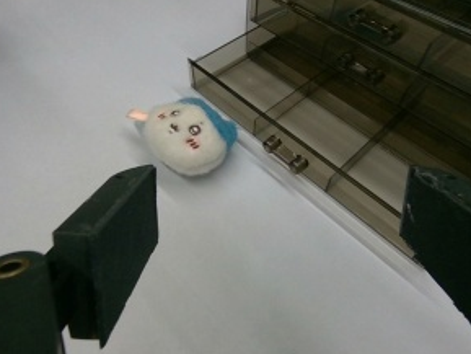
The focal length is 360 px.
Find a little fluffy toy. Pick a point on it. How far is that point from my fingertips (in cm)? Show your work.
Where the fingertips would meet: pixel (276, 184), depth ≈ 11.2 cm
Little fluffy toy: pixel (189, 136), depth ≈ 23.3 cm
Forward = object depth − fingertip depth = 23.3 − 11.2 = 12.1 cm
Right of the fingertips ≈ -4.7 cm
Down from the fingertips ≈ -2.5 cm
Total distance = √(forward² + right² + down²) = √(12.1² + (-4.7)² + (-2.5)²) = 13.2 cm
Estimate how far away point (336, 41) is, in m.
0.262
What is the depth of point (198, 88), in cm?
30.5
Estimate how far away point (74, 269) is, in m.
0.066
